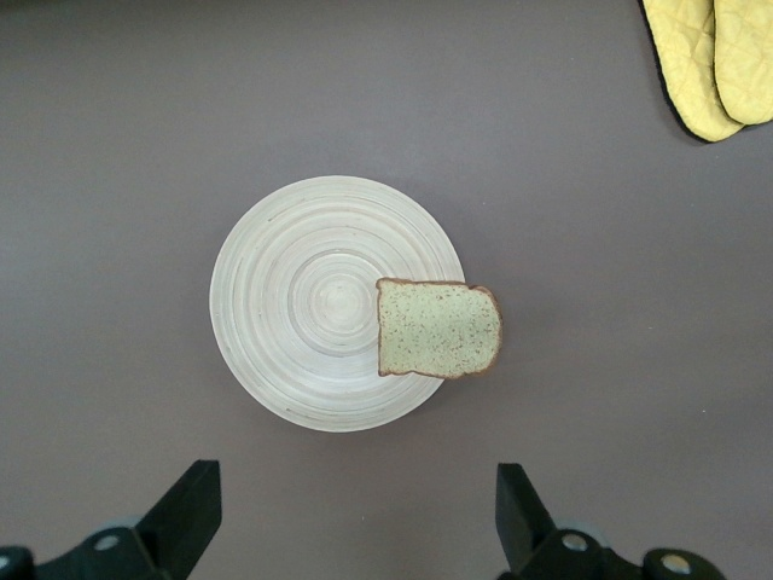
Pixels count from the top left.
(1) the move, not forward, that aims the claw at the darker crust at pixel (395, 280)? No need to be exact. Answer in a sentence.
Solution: The move is 2 cm to the right and 5 cm up.
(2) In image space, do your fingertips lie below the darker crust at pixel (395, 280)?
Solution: Yes.
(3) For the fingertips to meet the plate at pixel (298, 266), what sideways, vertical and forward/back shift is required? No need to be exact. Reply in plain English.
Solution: 10 cm to the left, 6 cm up and 41 cm forward, gripper frame.
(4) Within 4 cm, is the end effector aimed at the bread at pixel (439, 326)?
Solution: No.
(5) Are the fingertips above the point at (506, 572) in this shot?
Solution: Yes.
